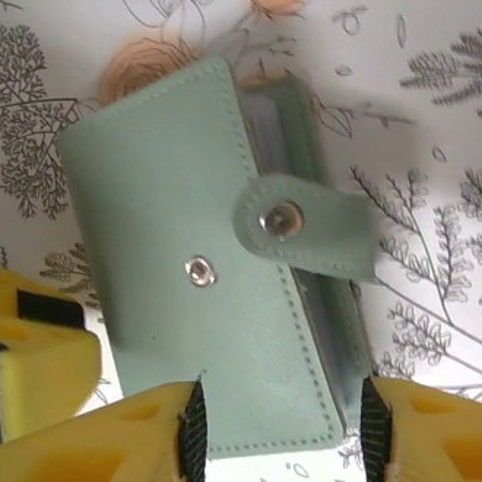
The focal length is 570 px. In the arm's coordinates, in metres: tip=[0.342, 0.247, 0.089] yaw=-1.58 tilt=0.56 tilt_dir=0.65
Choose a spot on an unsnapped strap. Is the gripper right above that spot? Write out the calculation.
Unsnapped strap: at (310, 224)
Spot straight below the gripper: (375, 308)
Gap right in the image ≈ -0.010 m
Gap up in the image ≈ 0.026 m
Image right, in the arm's axes = (cos(yaw), sin(yaw)) = (cos(-1.58), sin(-1.58)) = (-0.009, -1.000)
Image up, in the arm's axes = (-sin(yaw), cos(yaw)) = (1.000, -0.009)
Move = gap right * image right + gap up * image up = -0.010 * (-0.009, -1.000) + 0.026 * (1.000, -0.009) = (0.026, 0.010) m
Goal = tip + move = (0.342, 0.247) + (0.026, 0.010) = (0.368, 0.257) m
Length of the move = sqrt(0.026^2 + 0.010^2) = 0.028 m
Lined up (within 0.02 m)? 0.028 >= 0.02, so no
